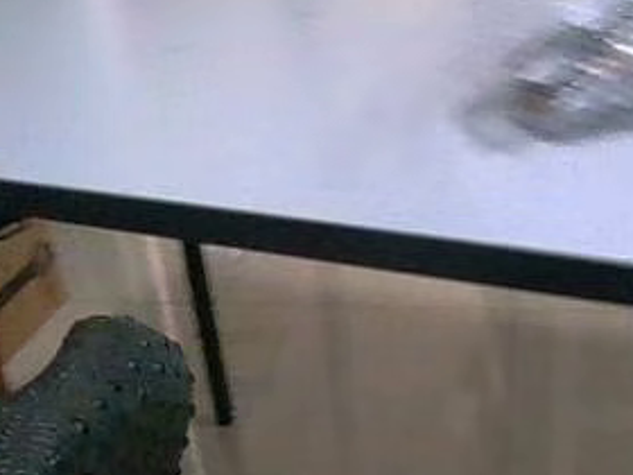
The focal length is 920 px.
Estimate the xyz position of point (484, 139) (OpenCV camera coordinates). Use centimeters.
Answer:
(6.3, -3.7, 34.1)

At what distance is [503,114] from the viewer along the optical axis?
357 mm

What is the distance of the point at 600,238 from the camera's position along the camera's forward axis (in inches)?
10.52

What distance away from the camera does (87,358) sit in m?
0.087

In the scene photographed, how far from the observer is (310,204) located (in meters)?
0.311

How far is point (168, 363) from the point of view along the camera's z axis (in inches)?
3.79

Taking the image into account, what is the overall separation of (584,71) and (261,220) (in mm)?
132

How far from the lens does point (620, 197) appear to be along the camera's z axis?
28.8 centimetres

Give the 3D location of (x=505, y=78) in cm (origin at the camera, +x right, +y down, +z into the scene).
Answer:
(7.4, -6.3, 35.7)

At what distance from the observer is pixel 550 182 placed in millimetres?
303

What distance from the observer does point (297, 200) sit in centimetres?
31.6

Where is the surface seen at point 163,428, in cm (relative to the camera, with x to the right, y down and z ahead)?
(-1.5, 1.9, 9.4)

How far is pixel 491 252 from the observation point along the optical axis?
272 mm
